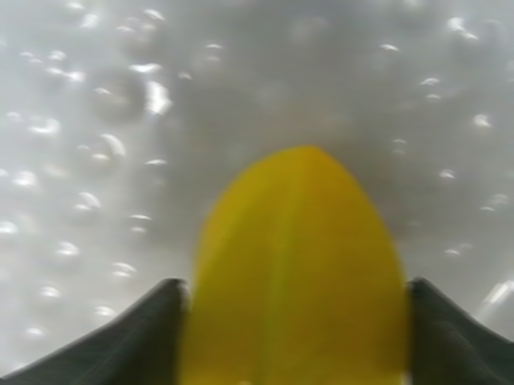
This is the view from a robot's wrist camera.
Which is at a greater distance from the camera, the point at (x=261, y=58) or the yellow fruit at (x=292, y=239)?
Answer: the point at (x=261, y=58)
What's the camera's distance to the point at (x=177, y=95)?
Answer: approximately 14.7 centimetres
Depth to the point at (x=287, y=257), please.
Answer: approximately 11.7 centimetres
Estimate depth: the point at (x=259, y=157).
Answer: approximately 15.4 centimetres
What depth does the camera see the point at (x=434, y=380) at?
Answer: approximately 10.5 centimetres
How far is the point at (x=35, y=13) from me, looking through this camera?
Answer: approximately 13.9 centimetres
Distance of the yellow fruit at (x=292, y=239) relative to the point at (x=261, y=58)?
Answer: approximately 5.0 centimetres
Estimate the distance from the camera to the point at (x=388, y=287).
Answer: approximately 12.6 centimetres
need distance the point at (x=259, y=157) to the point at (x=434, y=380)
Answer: approximately 7.5 centimetres
